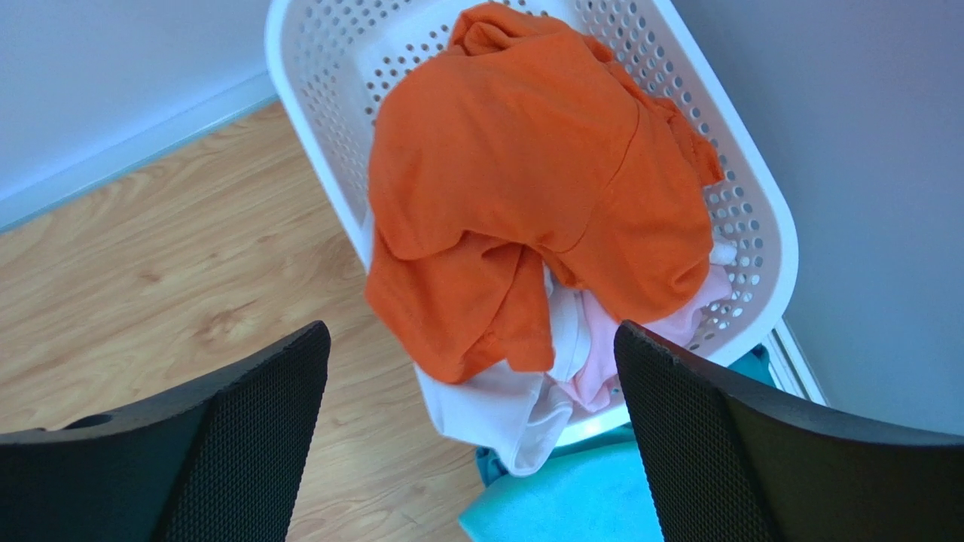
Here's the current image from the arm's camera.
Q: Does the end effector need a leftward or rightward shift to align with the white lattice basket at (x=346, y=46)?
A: Left.
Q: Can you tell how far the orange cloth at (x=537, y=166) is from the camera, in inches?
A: 10.5 inches.
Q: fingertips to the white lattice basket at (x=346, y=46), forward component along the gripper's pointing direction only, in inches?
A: 11.5 inches.
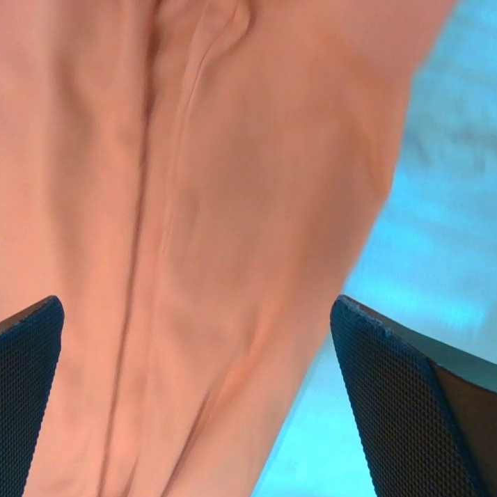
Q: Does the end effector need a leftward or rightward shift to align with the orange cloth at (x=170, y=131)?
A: Left.
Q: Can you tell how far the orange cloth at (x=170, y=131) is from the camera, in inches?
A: 8.2 inches.
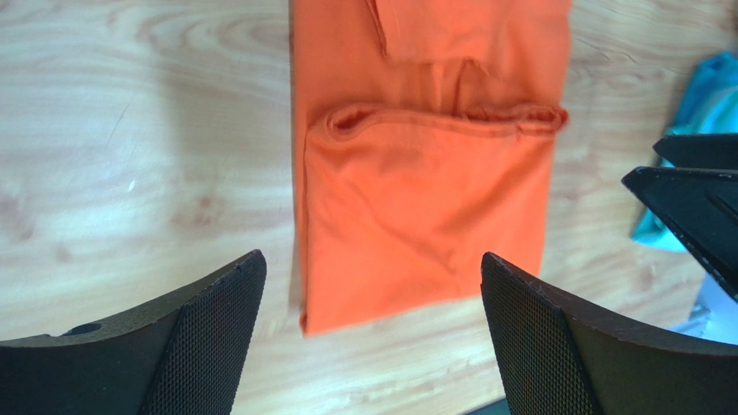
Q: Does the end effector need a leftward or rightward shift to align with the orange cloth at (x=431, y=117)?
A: Right.
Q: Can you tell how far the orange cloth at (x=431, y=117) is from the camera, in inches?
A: 9.6 inches.
